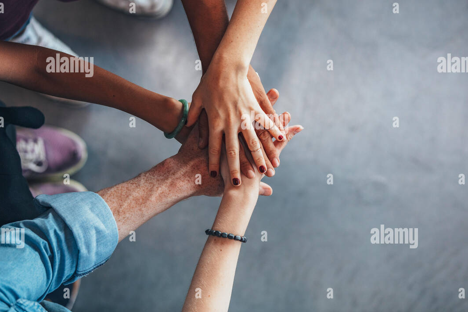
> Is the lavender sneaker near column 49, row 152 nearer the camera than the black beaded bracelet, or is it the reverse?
the black beaded bracelet
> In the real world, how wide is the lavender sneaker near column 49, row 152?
approximately 102 mm
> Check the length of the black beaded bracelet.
approximately 59 mm
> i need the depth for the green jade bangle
approximately 798 mm
